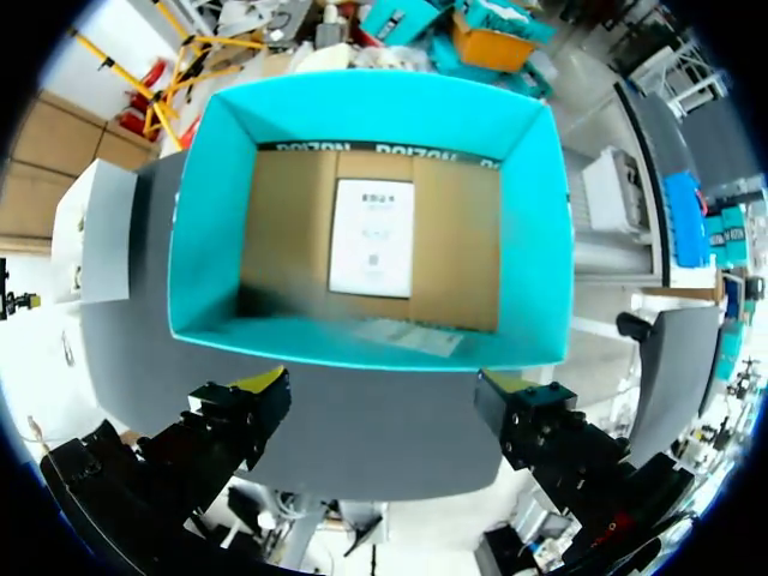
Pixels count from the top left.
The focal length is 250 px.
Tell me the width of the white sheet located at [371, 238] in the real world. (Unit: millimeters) around 111 mm
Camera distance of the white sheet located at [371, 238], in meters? around 0.344 m
